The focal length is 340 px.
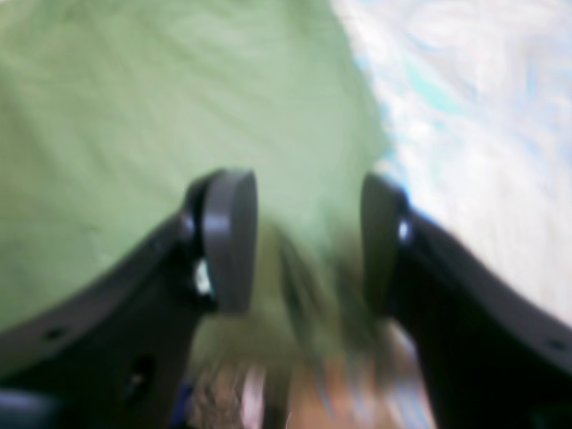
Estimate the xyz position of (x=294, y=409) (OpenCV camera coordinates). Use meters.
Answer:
(0.006, 0.134, 0.230)

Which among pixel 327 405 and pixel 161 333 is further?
pixel 327 405

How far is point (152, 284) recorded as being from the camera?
0.073m

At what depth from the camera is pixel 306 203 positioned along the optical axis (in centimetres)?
23.1

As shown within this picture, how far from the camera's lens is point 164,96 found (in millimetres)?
283

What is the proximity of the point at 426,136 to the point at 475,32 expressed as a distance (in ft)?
0.228

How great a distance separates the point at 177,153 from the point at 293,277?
136 mm

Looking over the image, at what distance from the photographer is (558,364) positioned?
0.150 feet

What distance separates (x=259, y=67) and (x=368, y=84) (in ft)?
0.278

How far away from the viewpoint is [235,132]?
25.9 cm

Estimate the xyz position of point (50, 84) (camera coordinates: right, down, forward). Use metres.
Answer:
(-0.220, -0.123, 0.326)

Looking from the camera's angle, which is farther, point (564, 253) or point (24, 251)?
point (24, 251)

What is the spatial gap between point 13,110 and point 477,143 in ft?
1.352

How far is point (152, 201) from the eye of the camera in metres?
0.278

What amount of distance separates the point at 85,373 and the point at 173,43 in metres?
0.289

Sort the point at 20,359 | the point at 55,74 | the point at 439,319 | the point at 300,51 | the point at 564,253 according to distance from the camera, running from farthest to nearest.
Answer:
the point at 55,74, the point at 300,51, the point at 564,253, the point at 439,319, the point at 20,359

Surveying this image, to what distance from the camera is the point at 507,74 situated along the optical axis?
0.640 ft

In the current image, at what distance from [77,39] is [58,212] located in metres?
0.161

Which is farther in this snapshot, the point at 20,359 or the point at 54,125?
the point at 54,125

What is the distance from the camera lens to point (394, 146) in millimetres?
215

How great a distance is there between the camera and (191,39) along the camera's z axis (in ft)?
0.912

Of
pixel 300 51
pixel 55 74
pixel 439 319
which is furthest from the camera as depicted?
pixel 55 74

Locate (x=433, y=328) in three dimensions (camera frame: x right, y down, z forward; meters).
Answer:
(0.034, 0.026, 0.075)
